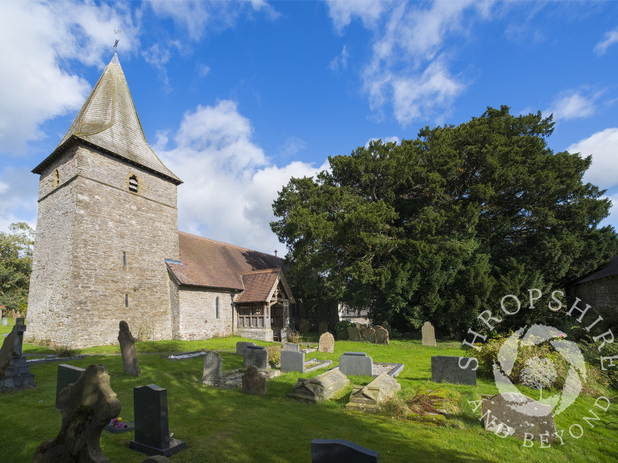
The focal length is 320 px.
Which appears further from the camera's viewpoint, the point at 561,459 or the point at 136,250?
the point at 136,250

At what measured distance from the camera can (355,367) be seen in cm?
1065

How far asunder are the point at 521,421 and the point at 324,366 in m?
7.45

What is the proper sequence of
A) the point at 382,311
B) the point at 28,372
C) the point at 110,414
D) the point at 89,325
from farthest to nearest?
the point at 382,311, the point at 89,325, the point at 28,372, the point at 110,414

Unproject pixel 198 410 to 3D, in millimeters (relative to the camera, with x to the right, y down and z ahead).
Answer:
(-2548, 4115, 7223)

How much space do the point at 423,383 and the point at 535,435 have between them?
3.98 meters

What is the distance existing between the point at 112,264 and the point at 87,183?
460 centimetres

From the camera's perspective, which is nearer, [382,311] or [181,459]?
[181,459]

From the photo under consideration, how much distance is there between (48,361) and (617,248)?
97.6ft

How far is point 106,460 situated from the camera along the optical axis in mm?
3914

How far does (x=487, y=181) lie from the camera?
20.5m

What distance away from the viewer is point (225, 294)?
23.0 metres

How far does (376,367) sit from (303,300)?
18340mm

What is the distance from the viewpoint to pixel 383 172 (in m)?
22.9

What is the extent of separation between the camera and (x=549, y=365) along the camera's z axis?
8782 millimetres

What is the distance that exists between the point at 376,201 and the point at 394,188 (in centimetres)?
164

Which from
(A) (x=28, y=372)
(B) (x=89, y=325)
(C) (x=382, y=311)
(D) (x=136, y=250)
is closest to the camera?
(A) (x=28, y=372)

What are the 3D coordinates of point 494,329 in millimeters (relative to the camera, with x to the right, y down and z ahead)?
(11881, 6313, 20491)

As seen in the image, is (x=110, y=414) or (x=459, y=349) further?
(x=459, y=349)

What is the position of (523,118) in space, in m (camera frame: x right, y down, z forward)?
(14.26, -7.56, 21.38)

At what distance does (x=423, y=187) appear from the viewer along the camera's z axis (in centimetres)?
2172

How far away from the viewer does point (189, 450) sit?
4.98m

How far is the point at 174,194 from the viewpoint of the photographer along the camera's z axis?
2207 cm
